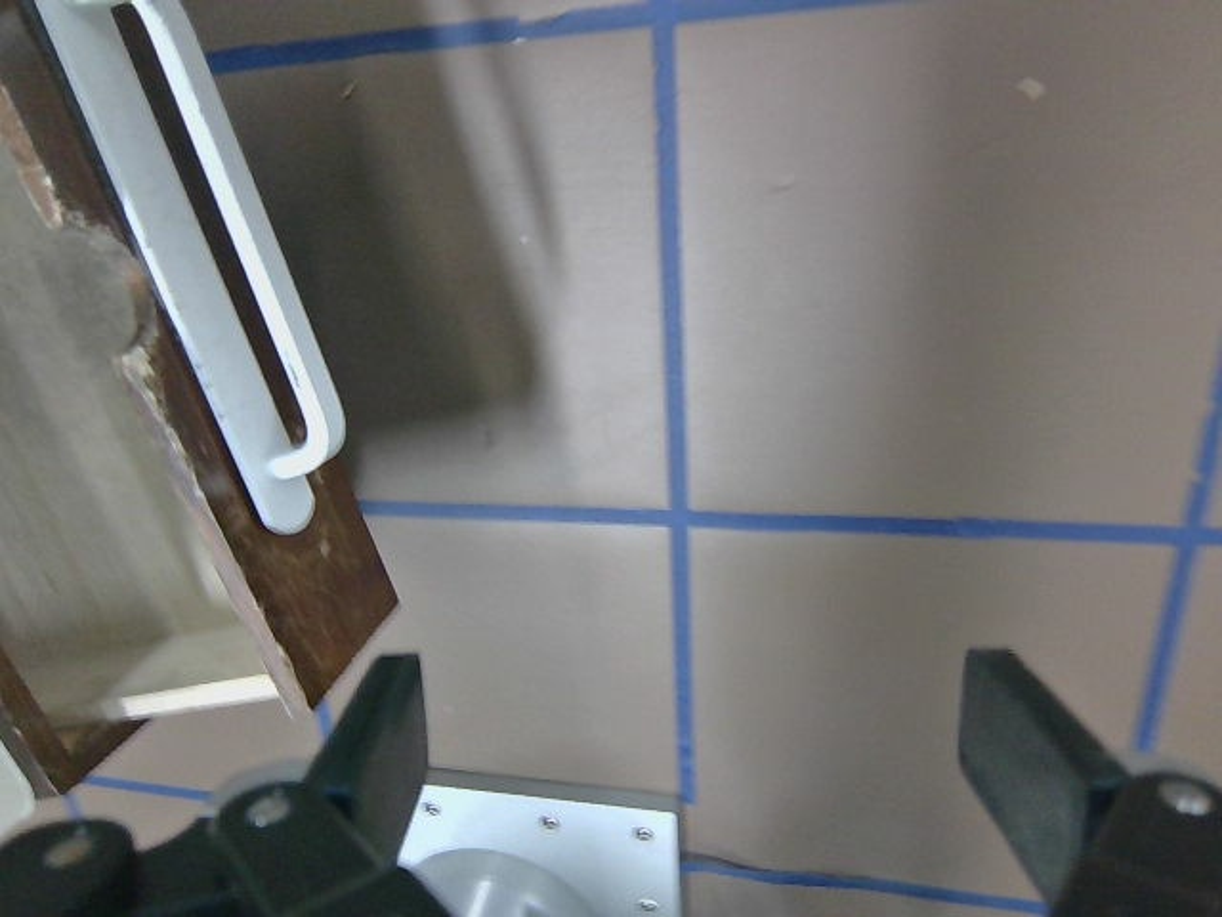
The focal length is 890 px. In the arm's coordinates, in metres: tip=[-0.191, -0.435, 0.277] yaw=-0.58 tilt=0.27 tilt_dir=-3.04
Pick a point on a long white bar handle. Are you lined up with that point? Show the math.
Long white bar handle: pixel (83, 29)
Where the gripper would land: (793, 318)
Offset right in the image ≈ -0.204 m
Offset up in the image ≈ 0.118 m
Image right, in the arm's axes = (cos(yaw), sin(yaw)) = (cos(-0.58), sin(-0.58)) = (0.836, -0.548)
Image up, in the arm's axes = (-sin(yaw), cos(yaw)) = (0.548, 0.836)
Move = offset right × image right + offset up × image up = -0.204 × (0.836, -0.548) + 0.118 × (0.548, 0.836) = (-0.106, 0.210) m
Goal = tip + move = (-0.191, -0.435) + (-0.106, 0.210) = (-0.297, -0.225) m
Distance to move = √((-0.106)² + 0.210²) = 0.235 m
Lined up (within 0.02 m)? 0.235 ≥ 0.02, so no
